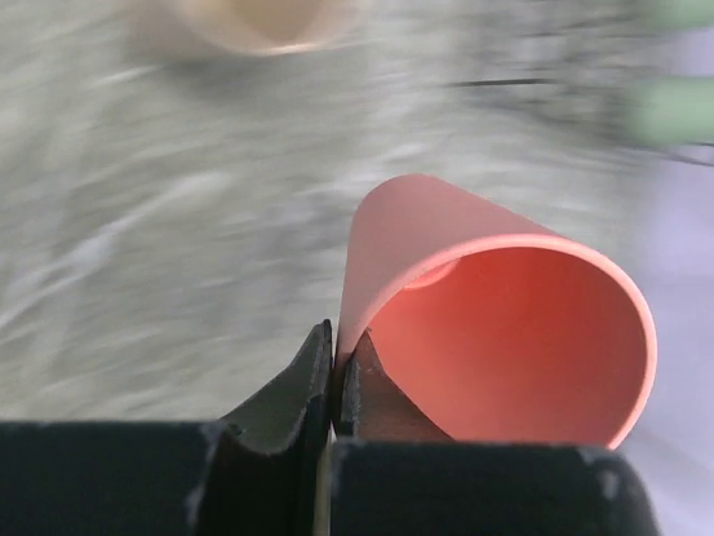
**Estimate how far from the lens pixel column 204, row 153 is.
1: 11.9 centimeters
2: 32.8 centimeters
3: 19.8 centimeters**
2

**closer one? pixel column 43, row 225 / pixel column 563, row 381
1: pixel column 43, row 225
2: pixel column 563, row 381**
2

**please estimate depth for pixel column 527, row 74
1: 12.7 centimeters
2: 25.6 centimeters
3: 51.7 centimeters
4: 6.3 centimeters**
3

